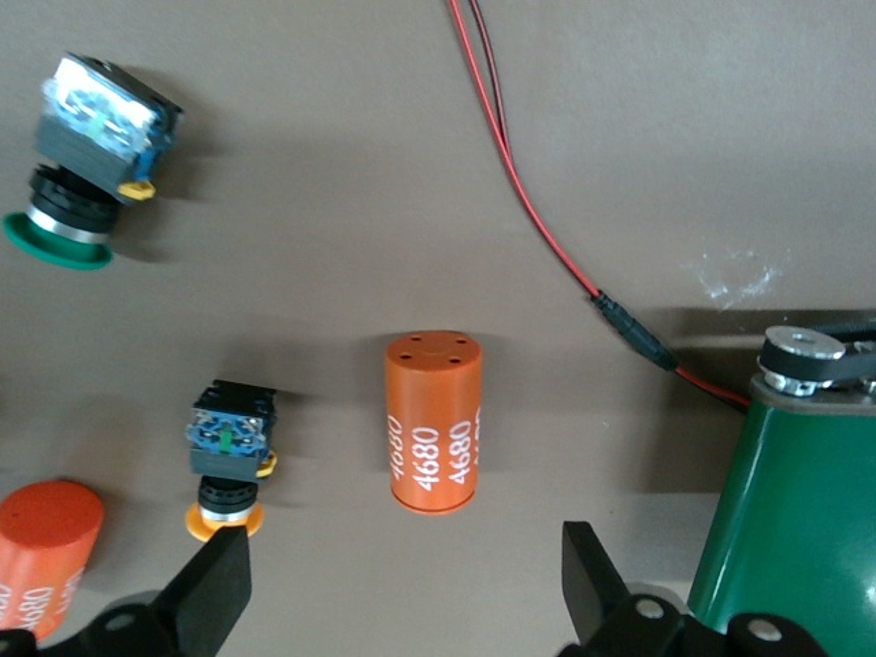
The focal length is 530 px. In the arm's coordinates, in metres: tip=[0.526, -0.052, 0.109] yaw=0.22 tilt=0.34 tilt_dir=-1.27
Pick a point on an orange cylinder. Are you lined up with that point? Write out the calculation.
Orange cylinder: at (437, 426)
Going straight down, the gripper lands at: (413, 403)
Offset right in the picture ~ 0.010 m
Offset up in the picture ~ -0.011 m
Picture right, in the arm's axes = (cos(yaw), sin(yaw)) = (cos(0.22), sin(0.22)) = (0.976, 0.218)
Picture up, in the arm's axes = (-sin(yaw), cos(yaw)) = (-0.218, 0.976)
Move = offset right * picture right + offset up * picture up = 0.010 * (0.976, 0.218) + (-0.011) * (-0.218, 0.976) = (0.012, -0.009) m
Target = tip + move = (0.526, -0.052) + (0.012, -0.009) = (0.538, -0.061) m
Distance to move = sqrt(0.012**2 + (-0.009)**2) = 0.015 m
Lined up (within 0.02 m)? 0.015 < 0.02, so yes
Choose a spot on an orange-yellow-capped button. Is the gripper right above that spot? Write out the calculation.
Orange-yellow-capped button: at (230, 452)
Going straight down, the gripper lands at: (413, 403)
Offset right in the picture ~ -0.090 m
Offset up in the picture ~ -0.032 m
Picture right, in the arm's axes = (cos(yaw), sin(yaw)) = (cos(0.22), sin(0.22)) = (0.976, 0.218)
Picture up, in the arm's axes = (-sin(yaw), cos(yaw)) = (-0.218, 0.976)
Move = offset right * picture right + offset up * picture up = -0.090 * (0.976, 0.218) + (-0.032) * (-0.218, 0.976) = (-0.081, -0.051) m
Target = tip + move = (0.526, -0.052) + (-0.081, -0.051) = (0.445, -0.103) m
Distance to move = sqrt((-0.081)**2 + (-0.051)**2) = 0.096 m
Lined up (within 0.02 m)? 0.096 >= 0.02, so no
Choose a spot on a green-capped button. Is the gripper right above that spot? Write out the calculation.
Green-capped button: at (85, 164)
Going straight down, the gripper lands at: (413, 403)
Offset right in the picture ~ -0.124 m
Offset up in the picture ~ 0.102 m
Picture right, in the arm's axes = (cos(yaw), sin(yaw)) = (cos(0.22), sin(0.22)) = (0.976, 0.218)
Picture up, in the arm's axes = (-sin(yaw), cos(yaw)) = (-0.218, 0.976)
Move = offset right * picture right + offset up * picture up = -0.124 * (0.976, 0.218) + 0.102 * (-0.218, 0.976) = (-0.143, 0.073) m
Target = tip + move = (0.526, -0.052) + (-0.143, 0.073) = (0.383, 0.021) m
Distance to move = sqrt((-0.143)**2 + 0.073**2) = 0.161 m
Lined up (within 0.02 m)? 0.161 >= 0.02, so no
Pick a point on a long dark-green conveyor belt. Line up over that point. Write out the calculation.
Long dark-green conveyor belt: at (795, 520)
Going straight down, the gripper lands at: (413, 403)
Offset right in the picture ~ 0.171 m
Offset up in the picture ~ -0.053 m
Picture right, in the arm's axes = (cos(yaw), sin(yaw)) = (cos(0.22), sin(0.22)) = (0.976, 0.218)
Picture up, in the arm's axes = (-sin(yaw), cos(yaw)) = (-0.218, 0.976)
Move = offset right * picture right + offset up * picture up = 0.171 * (0.976, 0.218) + (-0.053) * (-0.218, 0.976) = (0.178, -0.014) m
Target = tip + move = (0.526, -0.052) + (0.178, -0.014) = (0.704, -0.066) m
Distance to move = sqrt(0.178**2 + (-0.014)**2) = 0.179 m
Lined up before the move (within 0.02 m)? 0.179 >= 0.02, so no
